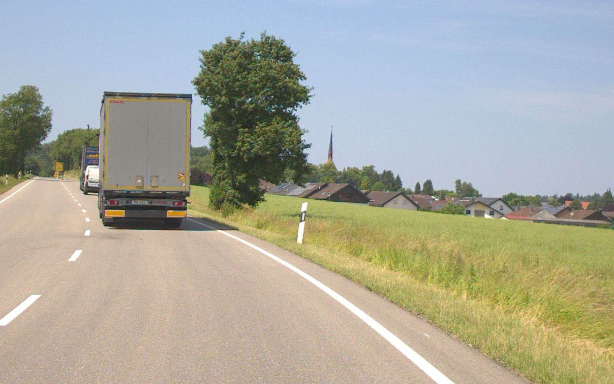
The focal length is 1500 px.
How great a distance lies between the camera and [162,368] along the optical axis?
1222 cm

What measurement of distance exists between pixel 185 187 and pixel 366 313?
85.8 feet

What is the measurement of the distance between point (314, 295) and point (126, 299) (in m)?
2.60

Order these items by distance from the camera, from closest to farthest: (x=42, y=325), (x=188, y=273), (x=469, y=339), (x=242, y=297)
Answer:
(x=469, y=339), (x=42, y=325), (x=242, y=297), (x=188, y=273)

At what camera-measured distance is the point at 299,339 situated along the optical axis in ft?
47.1

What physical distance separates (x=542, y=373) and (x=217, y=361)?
2.71 meters

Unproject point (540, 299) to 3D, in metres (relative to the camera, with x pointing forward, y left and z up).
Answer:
(20.70, -3.20, -1.46)

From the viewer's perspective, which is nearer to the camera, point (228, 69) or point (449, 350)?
point (449, 350)

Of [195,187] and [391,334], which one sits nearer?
[391,334]

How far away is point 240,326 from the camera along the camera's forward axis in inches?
615

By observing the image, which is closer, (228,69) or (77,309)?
(77,309)

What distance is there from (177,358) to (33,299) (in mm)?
6301

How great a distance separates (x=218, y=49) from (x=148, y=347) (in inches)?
2629

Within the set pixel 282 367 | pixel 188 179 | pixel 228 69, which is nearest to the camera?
pixel 282 367

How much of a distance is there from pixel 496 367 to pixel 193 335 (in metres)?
3.53

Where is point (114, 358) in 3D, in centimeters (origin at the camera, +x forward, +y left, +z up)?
(1288, 165, -142)

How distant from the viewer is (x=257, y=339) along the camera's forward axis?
1434 cm

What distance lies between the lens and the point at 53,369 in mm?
12047

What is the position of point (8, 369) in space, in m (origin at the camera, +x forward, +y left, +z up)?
(11.86, 2.36, -1.40)

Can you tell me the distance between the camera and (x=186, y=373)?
38.7 ft

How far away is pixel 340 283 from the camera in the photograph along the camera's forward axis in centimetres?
2214

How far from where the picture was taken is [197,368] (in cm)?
1217

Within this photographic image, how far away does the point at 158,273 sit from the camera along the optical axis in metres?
23.7
